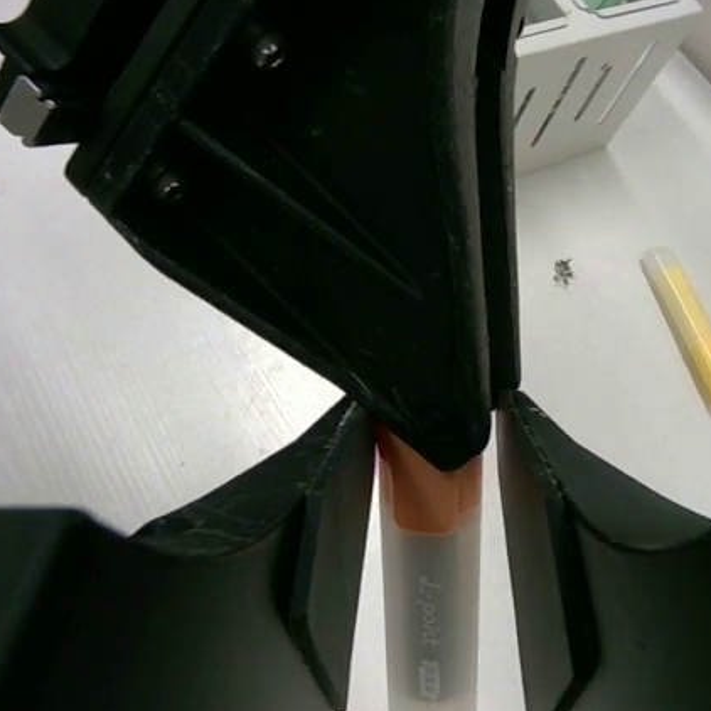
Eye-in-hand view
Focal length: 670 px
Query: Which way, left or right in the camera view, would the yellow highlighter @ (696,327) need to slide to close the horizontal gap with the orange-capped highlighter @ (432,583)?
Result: Left.
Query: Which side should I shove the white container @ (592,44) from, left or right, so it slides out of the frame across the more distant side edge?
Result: Right.
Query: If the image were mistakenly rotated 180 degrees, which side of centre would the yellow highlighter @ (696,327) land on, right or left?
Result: Left.
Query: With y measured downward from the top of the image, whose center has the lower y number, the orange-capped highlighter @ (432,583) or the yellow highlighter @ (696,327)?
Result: The yellow highlighter.
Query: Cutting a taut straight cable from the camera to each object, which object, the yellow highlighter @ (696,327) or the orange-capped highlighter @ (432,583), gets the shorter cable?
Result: The orange-capped highlighter.
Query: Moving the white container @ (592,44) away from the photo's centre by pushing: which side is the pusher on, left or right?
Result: Left.
